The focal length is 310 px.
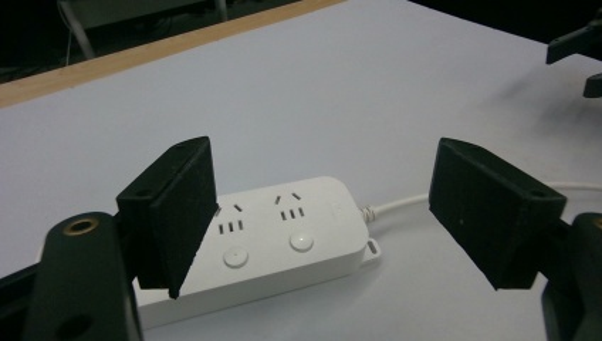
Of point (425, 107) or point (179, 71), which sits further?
point (179, 71)

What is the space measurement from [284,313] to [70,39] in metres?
2.106

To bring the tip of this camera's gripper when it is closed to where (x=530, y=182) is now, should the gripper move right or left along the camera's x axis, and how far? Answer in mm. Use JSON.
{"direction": "right", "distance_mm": 48}

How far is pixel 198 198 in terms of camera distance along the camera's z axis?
3.69 inches

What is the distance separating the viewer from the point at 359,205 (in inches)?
10.30

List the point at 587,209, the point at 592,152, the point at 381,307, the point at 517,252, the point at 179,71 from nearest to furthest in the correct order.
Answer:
1. the point at 517,252
2. the point at 381,307
3. the point at 587,209
4. the point at 592,152
5. the point at 179,71

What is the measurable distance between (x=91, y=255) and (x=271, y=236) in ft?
0.477

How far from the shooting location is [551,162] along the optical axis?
306 millimetres

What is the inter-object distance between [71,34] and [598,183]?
217.5cm

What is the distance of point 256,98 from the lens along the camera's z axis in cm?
36.9

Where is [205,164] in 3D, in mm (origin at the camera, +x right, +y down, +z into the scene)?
(-31, -2, 100)

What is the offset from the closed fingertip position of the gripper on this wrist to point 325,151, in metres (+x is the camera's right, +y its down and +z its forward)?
(0.015, -0.021, 0.195)

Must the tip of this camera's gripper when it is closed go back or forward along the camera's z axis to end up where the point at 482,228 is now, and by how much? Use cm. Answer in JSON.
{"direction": "back", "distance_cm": 2.7}

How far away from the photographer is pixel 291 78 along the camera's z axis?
0.405m

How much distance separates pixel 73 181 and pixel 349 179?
24.7 cm

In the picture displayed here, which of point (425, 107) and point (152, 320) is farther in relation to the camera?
point (425, 107)

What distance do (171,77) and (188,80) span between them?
0.024 metres

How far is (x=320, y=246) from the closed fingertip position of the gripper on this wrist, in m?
0.098

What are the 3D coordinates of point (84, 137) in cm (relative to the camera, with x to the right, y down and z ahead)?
(-22.1, -3.4, 31.2)

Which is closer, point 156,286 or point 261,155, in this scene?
point 156,286

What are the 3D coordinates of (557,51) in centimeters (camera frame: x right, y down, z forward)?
(27.7, -12.9, 33.1)

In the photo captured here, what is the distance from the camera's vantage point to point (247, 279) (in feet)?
0.597

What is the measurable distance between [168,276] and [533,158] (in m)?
0.357

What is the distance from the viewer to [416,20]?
1.847 feet

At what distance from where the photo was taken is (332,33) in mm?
511

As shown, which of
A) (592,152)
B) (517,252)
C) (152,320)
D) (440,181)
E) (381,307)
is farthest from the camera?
(592,152)

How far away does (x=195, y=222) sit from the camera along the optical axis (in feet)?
0.301
